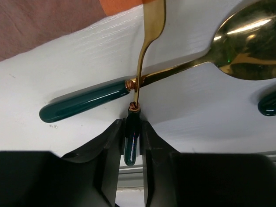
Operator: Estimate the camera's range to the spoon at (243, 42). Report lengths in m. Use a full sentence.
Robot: From where the picture was taken, the spoon at (243, 42) is about 0.092 meters away.
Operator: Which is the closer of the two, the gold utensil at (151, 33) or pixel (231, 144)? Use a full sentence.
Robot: Between the gold utensil at (151, 33) and pixel (231, 144), the lens is nearest to the gold utensil at (151, 33).
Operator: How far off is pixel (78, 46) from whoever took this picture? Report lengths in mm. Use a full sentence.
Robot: From where the picture was taken, pixel (78, 46) is about 111 millimeters away.
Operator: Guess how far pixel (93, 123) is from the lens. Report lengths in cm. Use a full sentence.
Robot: Seen from the camera, pixel (93, 123) lies at a depth of 16.1 centimeters.
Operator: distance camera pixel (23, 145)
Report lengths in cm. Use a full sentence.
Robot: Pixel (23, 145) has a depth from the camera of 21.0 centimeters.
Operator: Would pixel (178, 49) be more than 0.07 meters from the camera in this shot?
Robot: yes
